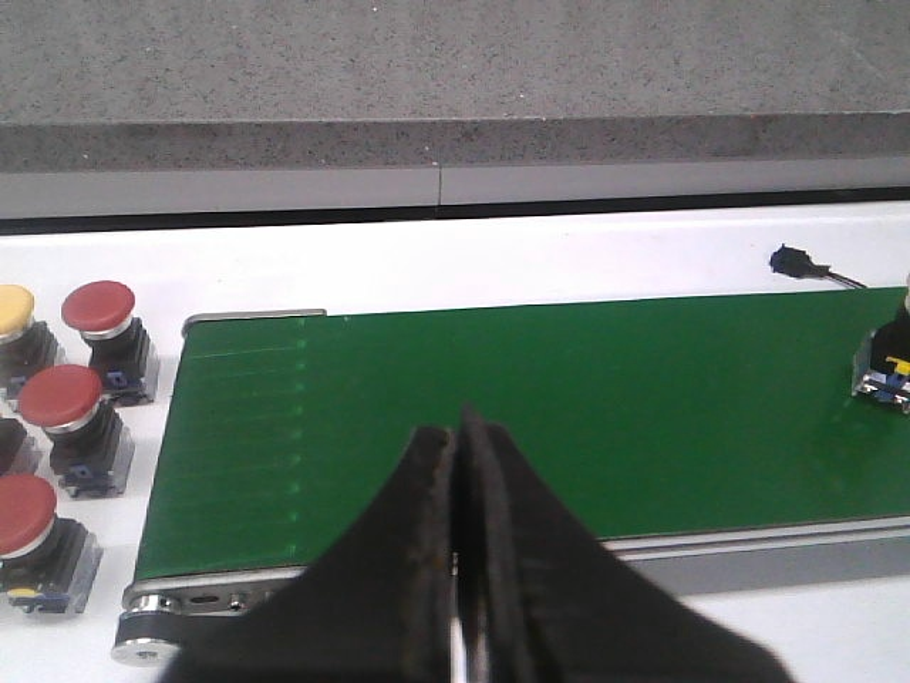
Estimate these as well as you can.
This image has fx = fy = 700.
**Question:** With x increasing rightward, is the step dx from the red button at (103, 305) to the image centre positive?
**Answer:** yes

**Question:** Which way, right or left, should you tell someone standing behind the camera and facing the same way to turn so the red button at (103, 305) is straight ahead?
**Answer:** left

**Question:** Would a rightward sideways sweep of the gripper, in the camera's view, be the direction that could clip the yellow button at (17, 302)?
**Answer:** no

